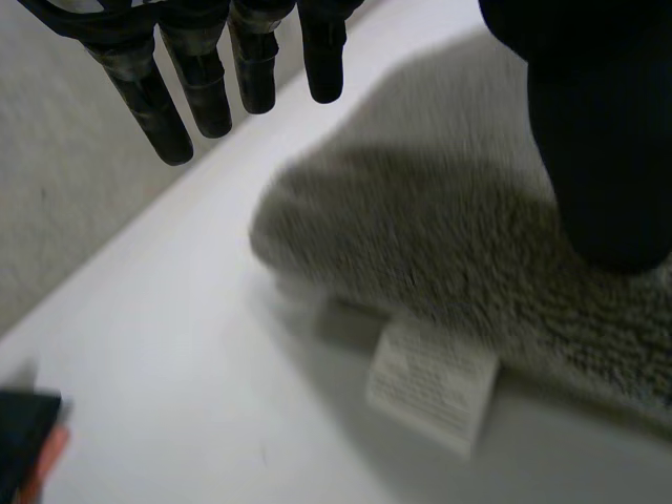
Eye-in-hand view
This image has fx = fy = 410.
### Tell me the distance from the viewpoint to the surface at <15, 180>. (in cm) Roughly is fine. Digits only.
52

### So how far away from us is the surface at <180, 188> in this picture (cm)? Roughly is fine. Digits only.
57

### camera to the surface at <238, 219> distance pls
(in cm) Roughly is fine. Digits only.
36

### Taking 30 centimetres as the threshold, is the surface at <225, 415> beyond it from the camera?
no

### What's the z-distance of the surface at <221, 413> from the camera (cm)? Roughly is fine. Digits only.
21

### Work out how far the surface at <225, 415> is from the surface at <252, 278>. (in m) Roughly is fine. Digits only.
0.10

